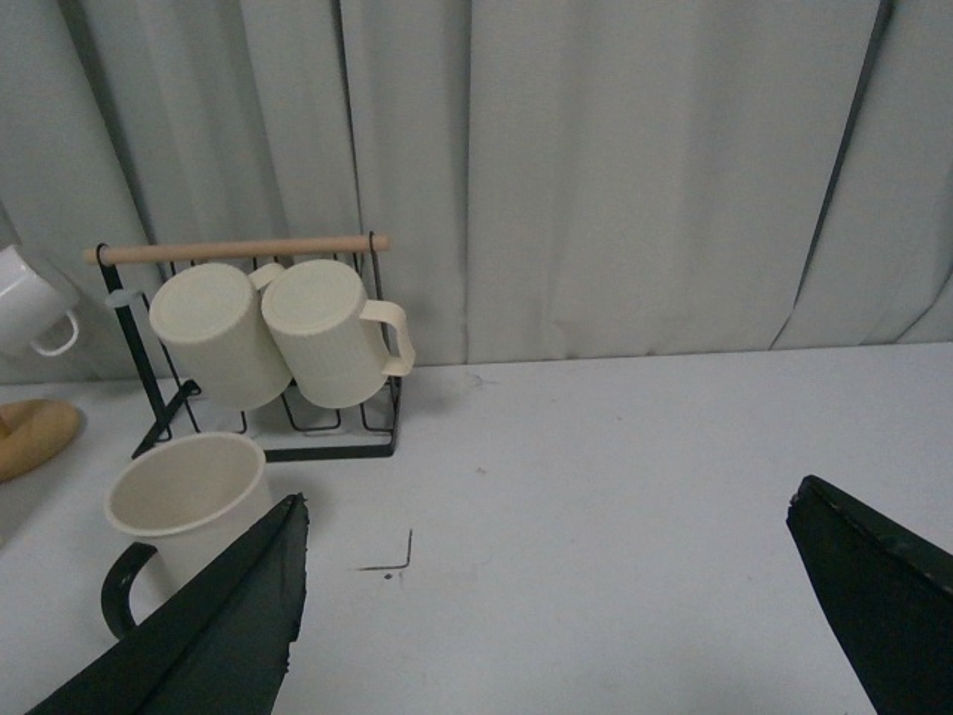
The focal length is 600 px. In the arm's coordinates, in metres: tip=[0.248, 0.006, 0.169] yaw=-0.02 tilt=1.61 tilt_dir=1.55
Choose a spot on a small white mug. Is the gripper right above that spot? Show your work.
Small white mug: at (322, 319)
Spot straight below the gripper: below the image
Offset right in the image ≈ -0.122 m
Offset up in the image ≈ 0.305 m
Image right, in the arm's axes = (cos(yaw), sin(yaw)) = (cos(-0.02), sin(-0.02)) = (1.000, -0.020)
Image up, in the arm's axes = (-sin(yaw), cos(yaw)) = (0.020, 1.000)
Move = offset right × image right + offset up × image up = -0.122 × (1.000, -0.020) + 0.305 × (0.020, 1.000) = (-0.116, 0.307) m
Goal = tip + move = (0.248, 0.006) + (-0.116, 0.307) = (0.132, 0.313) m
Distance to move = √((-0.116)² + 0.307²) = 0.328 m
Lined up (within 0.02 m)? 0.328 ≥ 0.02, so no
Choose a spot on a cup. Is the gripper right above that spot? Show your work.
Cup: at (206, 309)
Spot straight below the gripper: below the image
Offset right in the image ≈ -0.206 m
Offset up in the image ≈ 0.310 m
Image right, in the arm's axes = (cos(yaw), sin(yaw)) = (cos(-0.02), sin(-0.02)) = (1.000, -0.020)
Image up, in the arm's axes = (-sin(yaw), cos(yaw)) = (0.020, 1.000)
Move = offset right × image right + offset up × image up = -0.206 × (1.000, -0.020) + 0.310 × (0.020, 1.000) = (-0.200, 0.314) m
Goal = tip + move = (0.248, 0.006) + (-0.200, 0.314) = (0.048, 0.320) m
Distance to move = √((-0.200)² + 0.314²) = 0.372 m
Lined up (within 0.02 m)? 0.372 ≥ 0.02, so no
